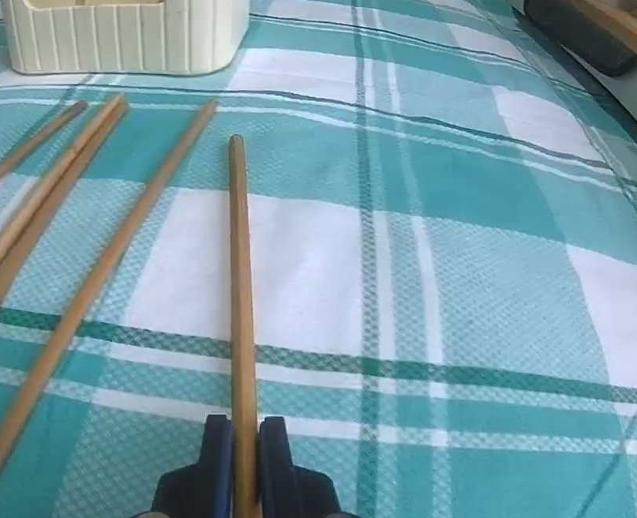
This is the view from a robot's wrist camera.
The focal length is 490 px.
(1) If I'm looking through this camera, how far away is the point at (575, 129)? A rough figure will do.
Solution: 0.32 m
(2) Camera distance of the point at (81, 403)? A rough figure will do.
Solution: 0.12 m
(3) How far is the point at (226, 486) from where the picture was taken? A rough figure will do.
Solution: 0.09 m
